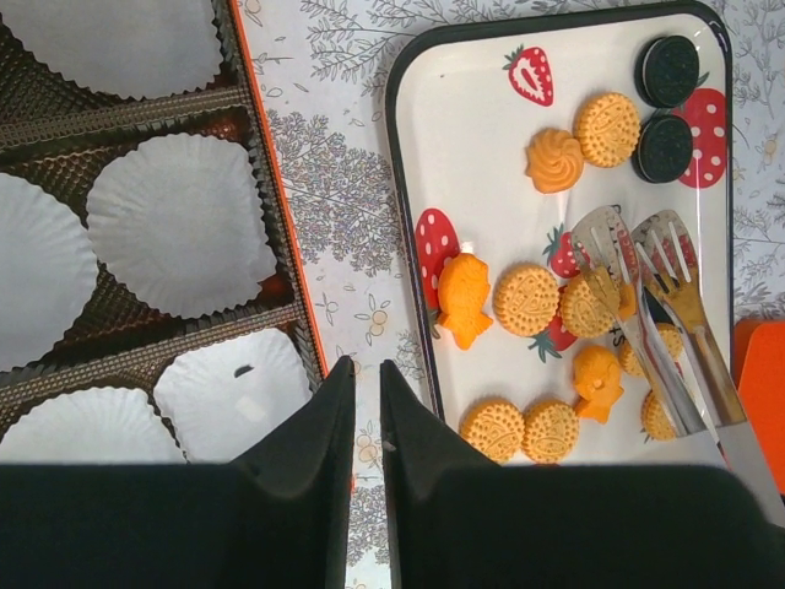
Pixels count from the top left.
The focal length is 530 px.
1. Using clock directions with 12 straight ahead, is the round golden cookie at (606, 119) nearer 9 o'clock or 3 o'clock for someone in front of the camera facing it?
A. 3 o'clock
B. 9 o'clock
B
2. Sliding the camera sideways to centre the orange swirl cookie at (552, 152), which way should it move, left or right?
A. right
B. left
A
